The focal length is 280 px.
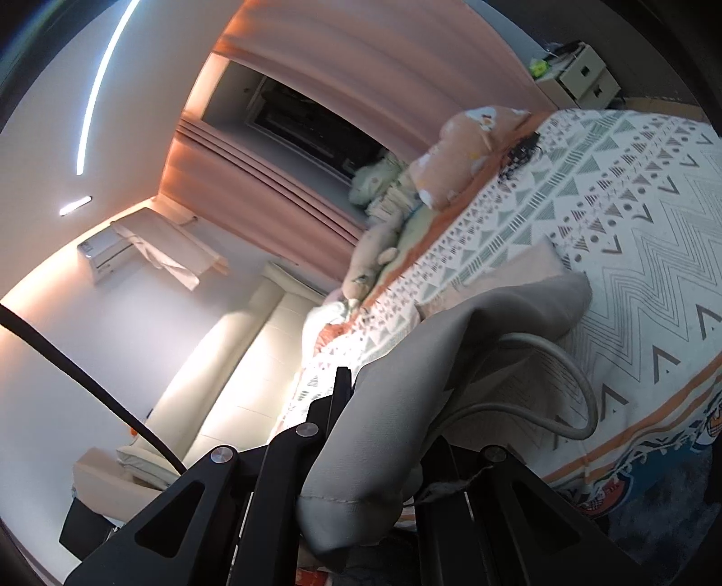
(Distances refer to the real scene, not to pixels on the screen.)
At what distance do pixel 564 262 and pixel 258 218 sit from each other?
1985 mm

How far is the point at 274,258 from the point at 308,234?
0.36m

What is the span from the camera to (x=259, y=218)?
1.95 meters

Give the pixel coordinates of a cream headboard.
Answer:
[235, 374]

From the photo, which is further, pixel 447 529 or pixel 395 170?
pixel 395 170

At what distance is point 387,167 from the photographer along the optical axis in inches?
67.05

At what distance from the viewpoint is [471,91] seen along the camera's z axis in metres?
1.22

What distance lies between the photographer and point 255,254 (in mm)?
2096

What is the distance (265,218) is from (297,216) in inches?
9.76

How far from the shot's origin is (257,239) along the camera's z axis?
205.8cm

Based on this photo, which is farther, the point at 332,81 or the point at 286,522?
the point at 332,81

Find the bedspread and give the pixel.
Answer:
[632, 235]

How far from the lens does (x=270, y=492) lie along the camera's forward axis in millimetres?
62

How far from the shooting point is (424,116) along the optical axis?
1.42 metres

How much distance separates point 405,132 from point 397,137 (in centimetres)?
6.3

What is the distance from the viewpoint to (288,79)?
1.38 m

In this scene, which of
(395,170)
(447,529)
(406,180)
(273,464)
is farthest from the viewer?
(395,170)

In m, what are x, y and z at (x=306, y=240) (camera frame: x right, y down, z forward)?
(-0.354, -0.492, 2.019)

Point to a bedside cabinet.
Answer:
[582,76]

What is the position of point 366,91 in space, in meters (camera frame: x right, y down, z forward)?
(0.063, -1.315, 1.385)
